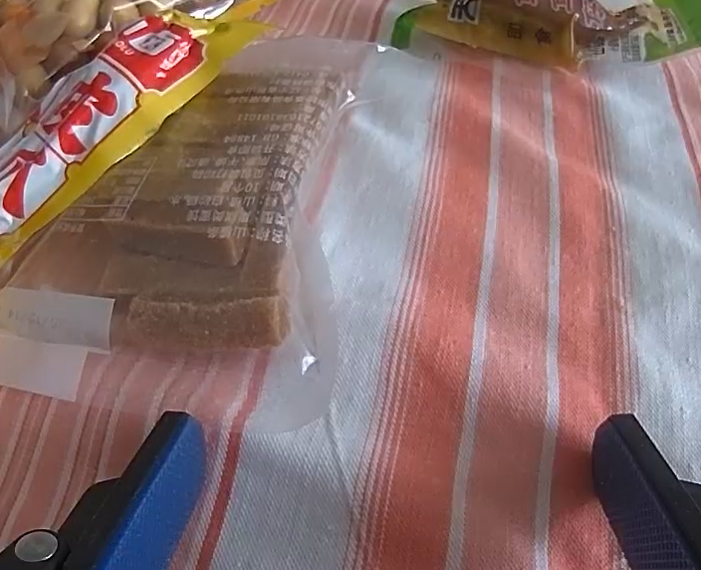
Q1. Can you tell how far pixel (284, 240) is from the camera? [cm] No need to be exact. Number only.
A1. 13

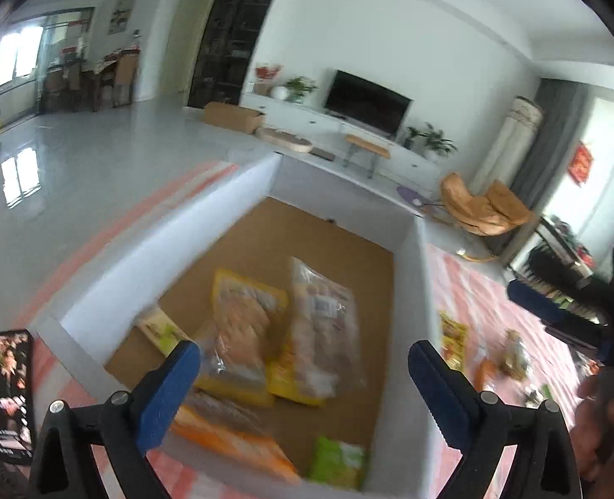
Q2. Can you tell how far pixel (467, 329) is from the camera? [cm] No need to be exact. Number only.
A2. 39

